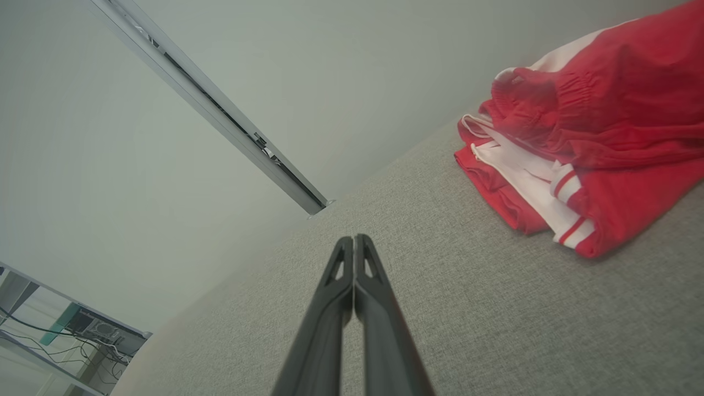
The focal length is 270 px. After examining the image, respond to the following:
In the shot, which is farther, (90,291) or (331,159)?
(90,291)

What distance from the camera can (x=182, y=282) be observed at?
3.016ft

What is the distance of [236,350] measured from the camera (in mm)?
318

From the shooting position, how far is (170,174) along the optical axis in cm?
70.3

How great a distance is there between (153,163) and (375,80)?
59.0 centimetres

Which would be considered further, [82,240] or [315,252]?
[82,240]

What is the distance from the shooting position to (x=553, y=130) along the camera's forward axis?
19.8cm

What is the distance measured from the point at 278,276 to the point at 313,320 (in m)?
0.33

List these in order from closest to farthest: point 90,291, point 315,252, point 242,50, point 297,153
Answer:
1. point 315,252
2. point 242,50
3. point 297,153
4. point 90,291

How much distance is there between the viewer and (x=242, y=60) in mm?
570

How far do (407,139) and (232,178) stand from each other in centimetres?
45.9

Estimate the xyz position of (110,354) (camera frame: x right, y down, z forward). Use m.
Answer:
(-1.263, 0.714, 1.357)

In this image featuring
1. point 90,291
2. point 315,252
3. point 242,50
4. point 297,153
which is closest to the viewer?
point 315,252

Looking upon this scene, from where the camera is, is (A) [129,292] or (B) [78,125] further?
(A) [129,292]

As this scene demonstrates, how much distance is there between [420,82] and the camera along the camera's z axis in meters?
0.59

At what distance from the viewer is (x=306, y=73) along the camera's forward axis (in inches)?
22.94

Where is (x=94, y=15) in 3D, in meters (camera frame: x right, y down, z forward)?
(-0.514, -0.402, 0.507)

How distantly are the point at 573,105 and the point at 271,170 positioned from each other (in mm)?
640

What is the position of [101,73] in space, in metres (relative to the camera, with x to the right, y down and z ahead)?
(-0.551, -0.315, 0.571)

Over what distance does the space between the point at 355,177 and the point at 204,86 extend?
1.325 ft

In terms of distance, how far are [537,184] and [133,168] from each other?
86.6 centimetres

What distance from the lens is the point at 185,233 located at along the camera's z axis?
805 millimetres

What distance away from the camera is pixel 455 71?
57.6 cm
